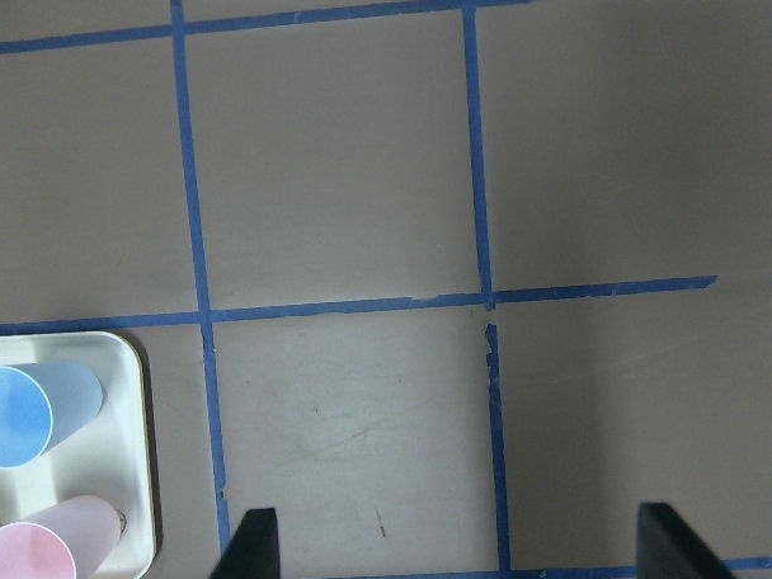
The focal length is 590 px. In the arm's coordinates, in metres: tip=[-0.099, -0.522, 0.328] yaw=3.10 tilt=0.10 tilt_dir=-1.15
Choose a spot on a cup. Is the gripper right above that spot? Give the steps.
Cup: pixel (47, 399)
Going straight down, the gripper lands at: (445, 366)
Error right in the picture ~ -0.291 m
Error up in the picture ~ -0.011 m
Picture right, in the arm's axes = (cos(yaw), sin(yaw)) = (cos(3.10), sin(3.10)) = (-0.999, 0.042)
Picture up, in the arm's axes = (-sin(yaw), cos(yaw)) = (-0.042, -0.999)
Move = error right * picture right + error up * picture up = -0.291 * (-0.999, 0.042) + (-0.011) * (-0.042, -0.999) = (0.291, -0.001) m
Target = tip + move = (-0.099, -0.522) + (0.291, -0.001) = (0.192, -0.523) m
Length of the move = sqrt(0.291**2 + (-0.001)**2) = 0.291 m
Lined up (within 0.02 m)? 0.291 >= 0.02, so no
